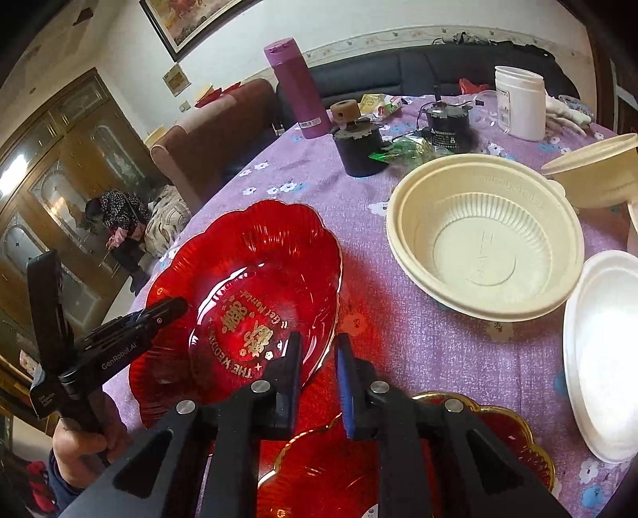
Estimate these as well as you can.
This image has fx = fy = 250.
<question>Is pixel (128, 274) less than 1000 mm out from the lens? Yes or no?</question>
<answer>no</answer>
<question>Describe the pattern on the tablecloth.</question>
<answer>The purple tablecloth has a scattered pattern of small flowers, some white and some blue.</answer>
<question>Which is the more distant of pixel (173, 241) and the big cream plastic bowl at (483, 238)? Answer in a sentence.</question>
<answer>Pixel (173, 241) sits farther back.</answer>
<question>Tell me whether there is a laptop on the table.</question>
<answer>No, there is no laptop on the table.</answer>
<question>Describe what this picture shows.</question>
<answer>A wide-angle view shows black grippers over a table with a purple floral cloth, holding shiny red plates, cream and white disposable bowls, a purple bottle and other small items, with sofas and a wooden door behind.</answer>
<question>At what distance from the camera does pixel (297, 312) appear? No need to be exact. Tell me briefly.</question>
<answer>Around 185 mm.</answer>
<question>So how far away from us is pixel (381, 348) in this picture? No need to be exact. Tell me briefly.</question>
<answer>Close to 152 mm.</answer>
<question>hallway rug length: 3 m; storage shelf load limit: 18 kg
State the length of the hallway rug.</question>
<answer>The hallway rug is 3 m long.</answer>
